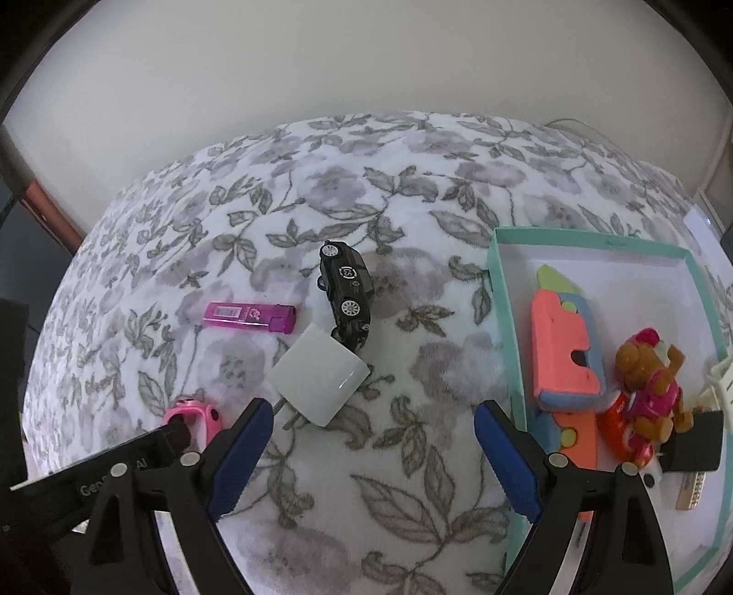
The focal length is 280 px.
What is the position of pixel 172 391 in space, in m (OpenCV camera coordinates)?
(-0.157, 0.054, 0.178)

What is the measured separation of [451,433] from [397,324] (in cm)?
7.3

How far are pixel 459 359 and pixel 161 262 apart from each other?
0.320 m

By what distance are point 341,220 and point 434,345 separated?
0.425 ft

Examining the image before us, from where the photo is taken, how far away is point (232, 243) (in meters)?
0.229

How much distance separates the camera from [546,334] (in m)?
0.123

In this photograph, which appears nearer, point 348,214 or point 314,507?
point 314,507

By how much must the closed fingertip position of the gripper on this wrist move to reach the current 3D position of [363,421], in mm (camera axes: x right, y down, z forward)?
(-5, 19, 22)

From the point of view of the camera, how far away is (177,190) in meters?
0.331

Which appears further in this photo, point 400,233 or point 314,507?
point 400,233

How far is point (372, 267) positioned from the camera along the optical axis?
0.641ft

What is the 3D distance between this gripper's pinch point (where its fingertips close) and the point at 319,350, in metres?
0.040

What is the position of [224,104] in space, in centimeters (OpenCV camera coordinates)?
(-25.7, -38.4, 33.2)

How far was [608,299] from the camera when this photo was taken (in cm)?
15.2

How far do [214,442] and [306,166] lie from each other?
11.38 inches

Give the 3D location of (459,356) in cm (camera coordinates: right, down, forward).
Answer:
(5.1, 2.0, 15.9)

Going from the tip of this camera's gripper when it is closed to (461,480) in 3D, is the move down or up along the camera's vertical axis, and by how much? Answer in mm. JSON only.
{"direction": "down", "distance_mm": 48}

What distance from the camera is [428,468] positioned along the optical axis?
134 millimetres

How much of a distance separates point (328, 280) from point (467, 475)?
0.139m

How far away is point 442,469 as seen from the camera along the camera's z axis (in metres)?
0.133

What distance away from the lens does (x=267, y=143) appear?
32.6 cm

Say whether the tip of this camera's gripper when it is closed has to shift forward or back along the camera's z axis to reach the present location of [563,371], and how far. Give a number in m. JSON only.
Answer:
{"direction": "back", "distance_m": 0.023}

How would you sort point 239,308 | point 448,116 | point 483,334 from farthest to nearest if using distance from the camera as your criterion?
point 448,116
point 239,308
point 483,334

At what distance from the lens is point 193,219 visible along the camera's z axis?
0.276 metres

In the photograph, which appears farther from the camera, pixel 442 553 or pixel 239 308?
pixel 239 308

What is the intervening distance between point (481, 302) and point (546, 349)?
61 mm

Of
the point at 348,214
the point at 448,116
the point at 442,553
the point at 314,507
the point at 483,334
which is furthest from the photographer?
the point at 448,116
